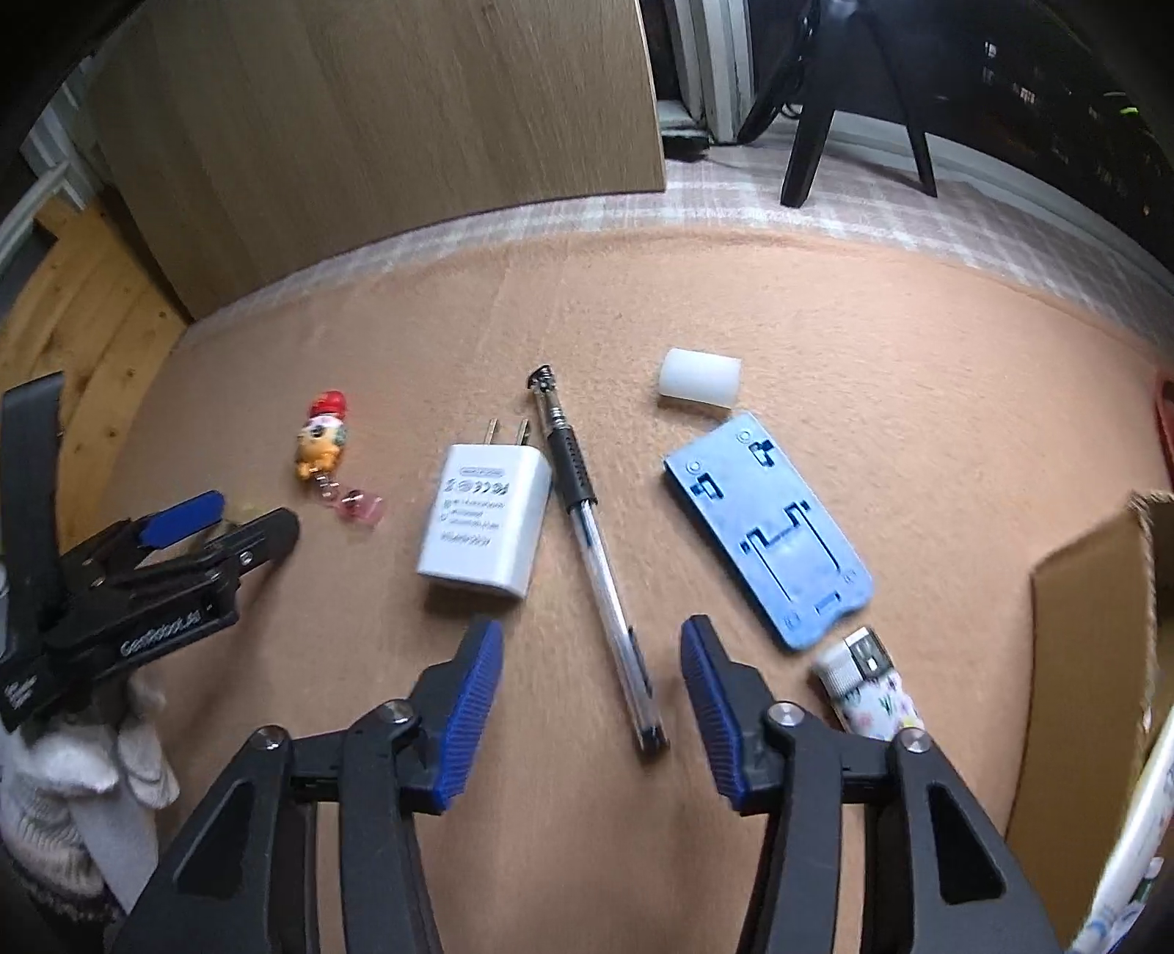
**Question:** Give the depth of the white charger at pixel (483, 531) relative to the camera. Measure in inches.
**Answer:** Maybe 5.4 in.

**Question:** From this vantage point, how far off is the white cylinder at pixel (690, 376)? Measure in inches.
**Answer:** Looks like 6.3 in.

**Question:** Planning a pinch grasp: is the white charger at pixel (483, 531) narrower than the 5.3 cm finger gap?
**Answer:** yes

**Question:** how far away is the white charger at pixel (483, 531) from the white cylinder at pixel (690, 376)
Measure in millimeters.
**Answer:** Around 93 mm.

